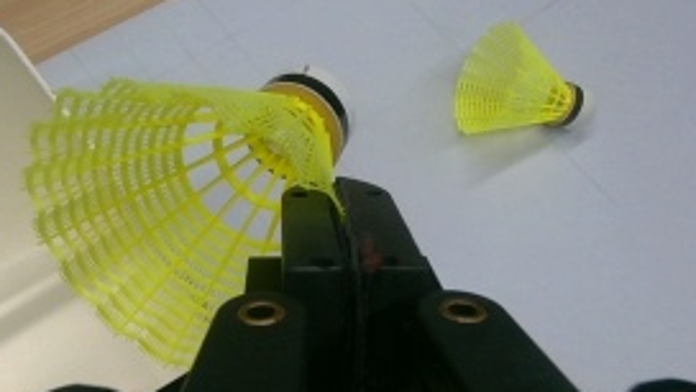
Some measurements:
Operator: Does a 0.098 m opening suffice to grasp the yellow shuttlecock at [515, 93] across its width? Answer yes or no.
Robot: yes
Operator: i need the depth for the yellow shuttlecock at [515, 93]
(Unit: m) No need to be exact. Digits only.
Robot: 0.32
